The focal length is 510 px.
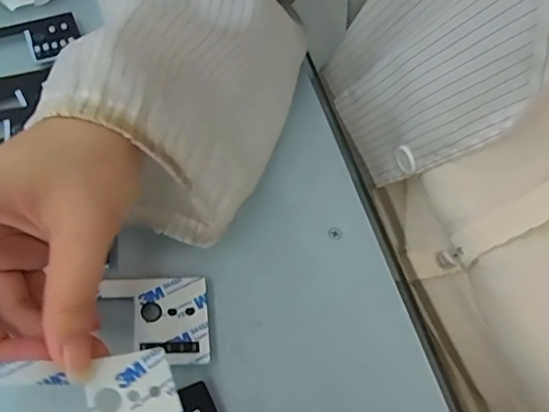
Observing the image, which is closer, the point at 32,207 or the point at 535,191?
the point at 32,207

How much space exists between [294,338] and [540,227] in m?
0.117

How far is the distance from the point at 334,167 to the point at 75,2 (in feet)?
0.738

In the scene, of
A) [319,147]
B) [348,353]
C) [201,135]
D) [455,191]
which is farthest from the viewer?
[319,147]

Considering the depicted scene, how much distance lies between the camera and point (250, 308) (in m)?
0.261

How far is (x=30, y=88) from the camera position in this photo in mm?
312

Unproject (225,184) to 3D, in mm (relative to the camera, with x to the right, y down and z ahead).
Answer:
(-24, -10, 241)

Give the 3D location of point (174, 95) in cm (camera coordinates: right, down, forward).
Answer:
(-4.5, -4.8, 22.2)

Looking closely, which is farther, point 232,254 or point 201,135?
point 232,254

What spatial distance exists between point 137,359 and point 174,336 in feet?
0.121

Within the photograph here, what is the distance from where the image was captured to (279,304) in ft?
0.870

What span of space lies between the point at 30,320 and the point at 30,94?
6.89 inches

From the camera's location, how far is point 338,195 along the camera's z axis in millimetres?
308

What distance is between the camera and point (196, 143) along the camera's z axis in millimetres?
225

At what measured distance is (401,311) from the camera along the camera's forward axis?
272 millimetres

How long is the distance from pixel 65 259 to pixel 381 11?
0.739 ft

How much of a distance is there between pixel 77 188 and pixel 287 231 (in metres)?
0.137

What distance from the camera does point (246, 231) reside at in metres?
0.287

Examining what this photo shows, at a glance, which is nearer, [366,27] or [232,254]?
[232,254]

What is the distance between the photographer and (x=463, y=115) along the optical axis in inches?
10.65

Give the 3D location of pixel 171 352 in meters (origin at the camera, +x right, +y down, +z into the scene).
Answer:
(-0.049, 0.070, 0.233)

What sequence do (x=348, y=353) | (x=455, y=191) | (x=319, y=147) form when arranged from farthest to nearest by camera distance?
(x=319, y=147), (x=455, y=191), (x=348, y=353)

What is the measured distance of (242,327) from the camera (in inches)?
9.96
